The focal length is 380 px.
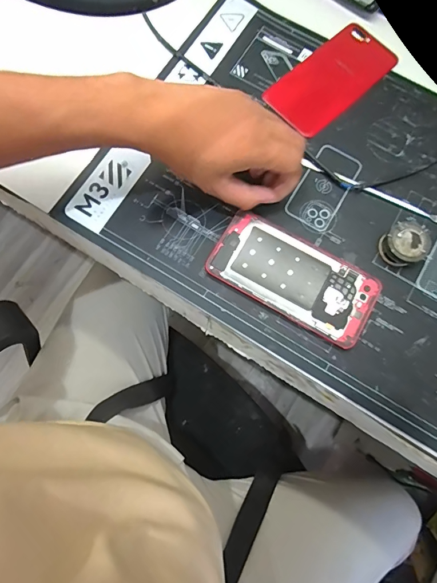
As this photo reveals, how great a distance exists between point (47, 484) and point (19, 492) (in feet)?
0.097

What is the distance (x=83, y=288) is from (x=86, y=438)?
0.304 metres

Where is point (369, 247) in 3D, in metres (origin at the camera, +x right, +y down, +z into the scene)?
(0.148, -0.043, 0.368)

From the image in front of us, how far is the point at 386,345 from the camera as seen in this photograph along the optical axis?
34.7cm

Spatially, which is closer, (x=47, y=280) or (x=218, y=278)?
(x=218, y=278)

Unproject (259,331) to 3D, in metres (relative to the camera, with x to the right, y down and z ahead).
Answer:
(0.038, 0.037, 0.349)

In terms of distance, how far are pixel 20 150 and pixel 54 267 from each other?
0.958 metres

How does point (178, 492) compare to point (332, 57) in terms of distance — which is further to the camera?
point (332, 57)

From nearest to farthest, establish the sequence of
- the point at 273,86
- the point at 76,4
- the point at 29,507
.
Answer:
1. the point at 76,4
2. the point at 29,507
3. the point at 273,86

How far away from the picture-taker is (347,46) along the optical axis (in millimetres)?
416

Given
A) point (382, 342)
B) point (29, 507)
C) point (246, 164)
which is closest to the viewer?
point (29, 507)

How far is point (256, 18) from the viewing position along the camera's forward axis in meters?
0.420

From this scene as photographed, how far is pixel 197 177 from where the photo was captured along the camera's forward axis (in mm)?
315

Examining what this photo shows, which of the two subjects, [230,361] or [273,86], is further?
[230,361]

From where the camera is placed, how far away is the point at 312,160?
1.268ft

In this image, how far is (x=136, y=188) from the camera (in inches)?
14.74

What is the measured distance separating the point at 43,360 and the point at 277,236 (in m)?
0.362

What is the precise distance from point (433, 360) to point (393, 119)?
250 mm

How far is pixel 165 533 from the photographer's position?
0.308 metres

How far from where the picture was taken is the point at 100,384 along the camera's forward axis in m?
0.493

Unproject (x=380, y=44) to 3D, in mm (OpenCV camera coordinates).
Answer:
(180, -273, 418)

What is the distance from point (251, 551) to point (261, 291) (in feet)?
1.029

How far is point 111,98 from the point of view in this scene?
0.922 feet
